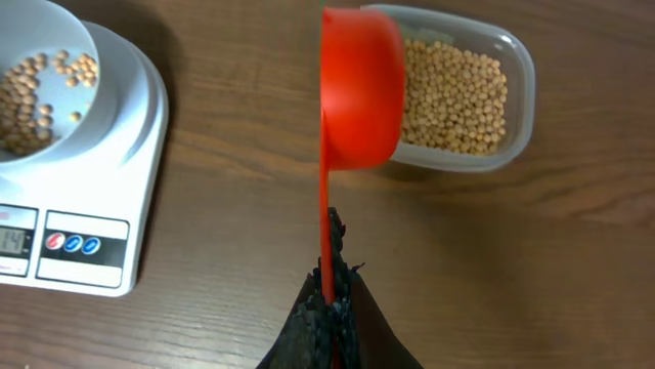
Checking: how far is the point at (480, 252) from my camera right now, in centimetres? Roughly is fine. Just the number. 30
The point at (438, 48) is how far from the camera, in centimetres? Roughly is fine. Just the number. 27
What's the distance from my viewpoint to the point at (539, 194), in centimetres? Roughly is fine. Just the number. 32
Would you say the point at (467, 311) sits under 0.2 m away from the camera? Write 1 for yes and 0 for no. 0
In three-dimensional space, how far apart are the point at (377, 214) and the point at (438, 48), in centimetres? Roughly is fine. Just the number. 15
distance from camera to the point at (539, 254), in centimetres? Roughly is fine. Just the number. 31
